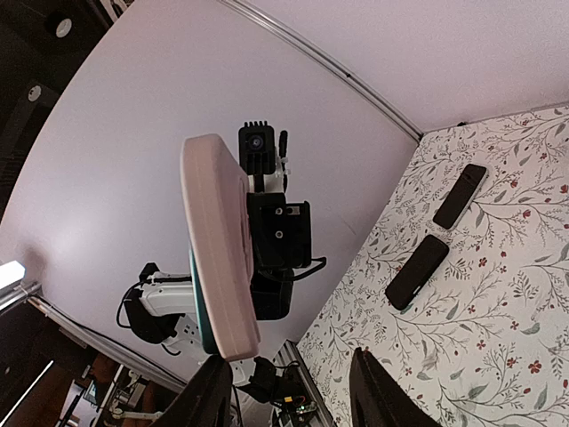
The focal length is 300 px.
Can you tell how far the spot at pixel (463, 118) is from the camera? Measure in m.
The camera is 0.646 meters from the spot at pixel (463, 118).

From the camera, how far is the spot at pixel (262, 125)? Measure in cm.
About 29.0 centimeters from the camera.

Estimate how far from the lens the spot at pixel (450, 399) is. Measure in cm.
The depth is 31.5 centimeters.

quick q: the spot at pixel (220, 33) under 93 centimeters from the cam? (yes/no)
yes

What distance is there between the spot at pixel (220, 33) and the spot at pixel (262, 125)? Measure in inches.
They're about 24.3 inches apart.

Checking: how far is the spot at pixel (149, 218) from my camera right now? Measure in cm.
Close to 72.2 centimeters.

